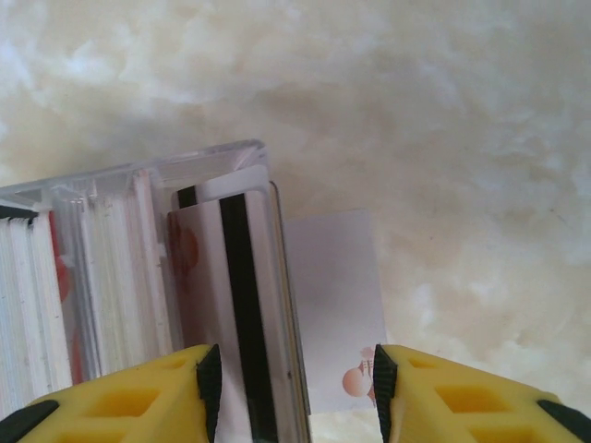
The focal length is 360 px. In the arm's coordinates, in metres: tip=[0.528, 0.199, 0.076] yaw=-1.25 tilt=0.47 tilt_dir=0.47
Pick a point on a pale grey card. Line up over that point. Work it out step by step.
Pale grey card: pixel (331, 254)
Spot straight below the gripper: (298, 362)
Gap right in the picture ≈ 0.010 m
Gap up in the picture ≈ 0.024 m
Picture right, in the arm's axes = (cos(yaw), sin(yaw)) = (cos(-1.25), sin(-1.25)) = (0.315, -0.949)
Picture up, in the arm's axes = (-sin(yaw), cos(yaw)) = (0.949, 0.315)
Move = gap right × picture right + gap up × picture up = 0.010 × (0.315, -0.949) + 0.024 × (0.949, 0.315) = (0.026, -0.002) m
Target = tip + move = (0.528, 0.199) + (0.026, -0.002) = (0.554, 0.197) m
Distance to move = √(0.026² + (-0.002)²) = 0.026 m
Lined up before the move (within 0.02 m)? 0.026 ≥ 0.02, so no
